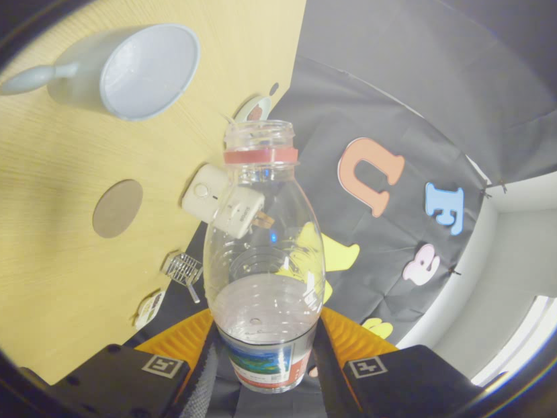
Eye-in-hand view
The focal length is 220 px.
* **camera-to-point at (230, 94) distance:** 18.2 inches.
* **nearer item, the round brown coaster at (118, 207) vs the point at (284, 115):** The round brown coaster at (118, 207).
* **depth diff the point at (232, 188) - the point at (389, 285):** -35.1 inches.
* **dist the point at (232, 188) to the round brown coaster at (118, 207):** 13.5 inches.
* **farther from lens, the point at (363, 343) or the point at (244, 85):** The point at (244, 85).
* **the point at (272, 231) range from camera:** 3.5 inches.
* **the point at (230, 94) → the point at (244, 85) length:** 2.7 inches.
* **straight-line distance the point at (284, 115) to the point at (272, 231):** 35.1 inches.
